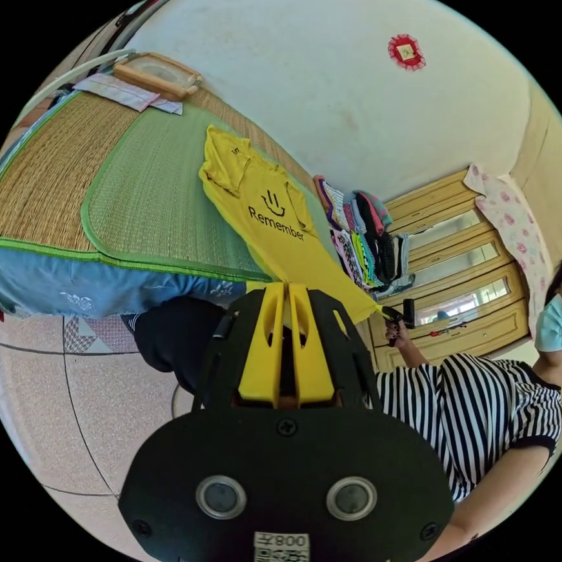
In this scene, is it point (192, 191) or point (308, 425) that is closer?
point (308, 425)

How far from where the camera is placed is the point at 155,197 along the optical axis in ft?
1.41

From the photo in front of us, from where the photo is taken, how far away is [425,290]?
2064mm

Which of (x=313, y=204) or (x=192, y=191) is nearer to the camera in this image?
(x=192, y=191)

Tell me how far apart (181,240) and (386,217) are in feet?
7.81

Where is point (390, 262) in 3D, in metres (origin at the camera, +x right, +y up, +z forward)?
(1.312, 0.230, 1.925)

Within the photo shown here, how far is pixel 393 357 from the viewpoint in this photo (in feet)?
7.32

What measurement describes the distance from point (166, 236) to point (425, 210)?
310.6cm

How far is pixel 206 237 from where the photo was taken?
0.54m

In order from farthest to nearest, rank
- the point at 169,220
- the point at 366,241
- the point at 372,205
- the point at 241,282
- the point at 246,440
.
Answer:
the point at 372,205
the point at 366,241
the point at 241,282
the point at 169,220
the point at 246,440

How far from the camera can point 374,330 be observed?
2.48 m

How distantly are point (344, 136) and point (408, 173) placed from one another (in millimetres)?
1267

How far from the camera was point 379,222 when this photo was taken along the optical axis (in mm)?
2087

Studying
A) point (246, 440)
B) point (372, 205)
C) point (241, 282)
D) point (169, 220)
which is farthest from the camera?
point (372, 205)

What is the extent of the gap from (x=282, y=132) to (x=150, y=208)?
150.6cm

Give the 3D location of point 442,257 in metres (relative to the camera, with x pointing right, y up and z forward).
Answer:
(2.263, 0.360, 1.917)

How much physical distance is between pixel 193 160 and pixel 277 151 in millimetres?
1040

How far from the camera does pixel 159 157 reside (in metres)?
0.46

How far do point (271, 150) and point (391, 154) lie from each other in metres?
1.50

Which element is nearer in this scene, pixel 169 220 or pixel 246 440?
pixel 246 440

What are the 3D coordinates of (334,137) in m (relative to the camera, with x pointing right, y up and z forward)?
(0.515, 1.426, 1.423)

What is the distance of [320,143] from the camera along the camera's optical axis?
148.7 centimetres

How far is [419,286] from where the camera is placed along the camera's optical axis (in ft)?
6.98
